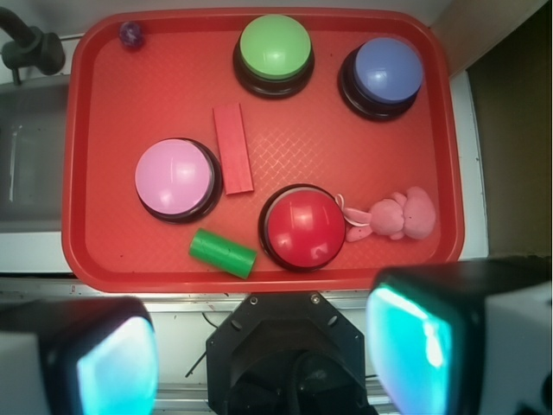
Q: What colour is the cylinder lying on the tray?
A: Green
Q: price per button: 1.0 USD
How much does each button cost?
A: 1.0 USD
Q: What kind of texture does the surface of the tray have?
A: A fine raised crisscross texture
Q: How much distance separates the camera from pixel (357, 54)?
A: 0.287 m, roughly.
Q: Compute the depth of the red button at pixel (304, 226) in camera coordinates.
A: Around 0.263 m.
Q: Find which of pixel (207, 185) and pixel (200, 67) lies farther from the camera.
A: Pixel (200, 67) sits farther back.
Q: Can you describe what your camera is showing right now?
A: I see a red tray next to a sink, holding several round push buttons, a flat reddish block, a cylinder, a small dark ball and a small soft toy, with my gripper at the bottom edge.
